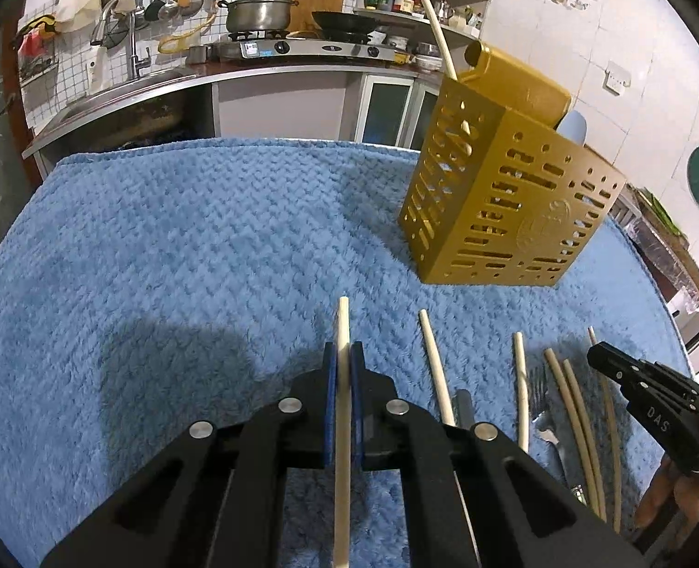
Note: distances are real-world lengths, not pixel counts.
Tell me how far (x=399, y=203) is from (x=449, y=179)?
0.098 meters

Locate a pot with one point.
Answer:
(257, 14)

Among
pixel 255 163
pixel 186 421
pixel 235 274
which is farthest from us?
pixel 255 163

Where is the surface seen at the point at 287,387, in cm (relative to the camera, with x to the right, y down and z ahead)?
(-3.1, 5.3, 13.5)

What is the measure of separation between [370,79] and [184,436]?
1.225 m

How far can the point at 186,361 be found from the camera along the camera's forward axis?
0.132 m

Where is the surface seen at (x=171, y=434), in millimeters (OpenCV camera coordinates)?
(-87, 75, 106)

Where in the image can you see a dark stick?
[463, 402]

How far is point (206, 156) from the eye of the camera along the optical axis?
0.261 metres

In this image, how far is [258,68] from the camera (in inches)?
25.47

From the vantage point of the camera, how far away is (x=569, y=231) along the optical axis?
168 millimetres

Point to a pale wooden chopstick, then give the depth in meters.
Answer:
(343, 320), 0.140 meters

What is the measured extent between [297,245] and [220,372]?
0.103 m

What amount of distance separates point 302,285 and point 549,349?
18.6 cm

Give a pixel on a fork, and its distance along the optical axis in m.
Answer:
(544,425), 0.137 m

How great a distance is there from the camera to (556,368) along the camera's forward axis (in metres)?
0.161

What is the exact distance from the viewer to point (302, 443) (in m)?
0.065

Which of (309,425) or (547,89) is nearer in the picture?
(309,425)

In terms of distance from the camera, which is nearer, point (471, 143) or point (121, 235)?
point (471, 143)

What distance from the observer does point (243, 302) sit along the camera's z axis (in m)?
0.162

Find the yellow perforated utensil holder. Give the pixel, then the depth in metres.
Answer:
(509, 209), 0.149 metres

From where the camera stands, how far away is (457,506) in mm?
40
